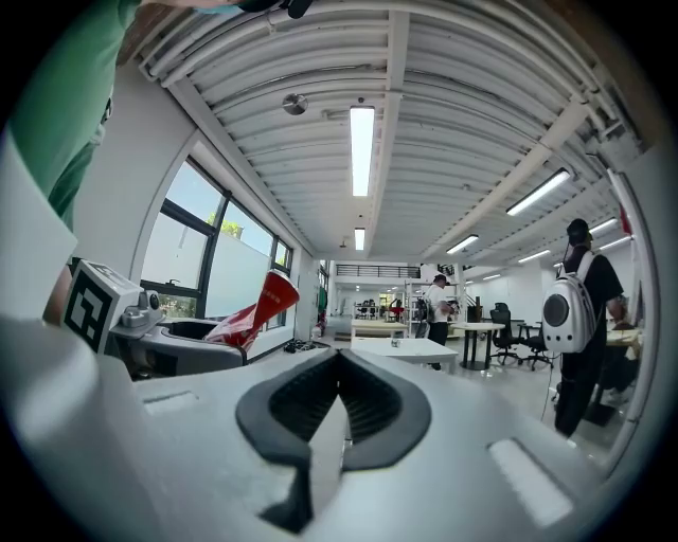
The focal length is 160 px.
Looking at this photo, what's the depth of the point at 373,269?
5655 millimeters.
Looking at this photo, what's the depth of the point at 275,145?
1507 millimeters.
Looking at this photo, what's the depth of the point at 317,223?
3456 millimeters.
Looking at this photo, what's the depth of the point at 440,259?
4655 millimeters.
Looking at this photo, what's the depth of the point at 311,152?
1645 millimeters.
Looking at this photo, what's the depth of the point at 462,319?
4278 millimeters.
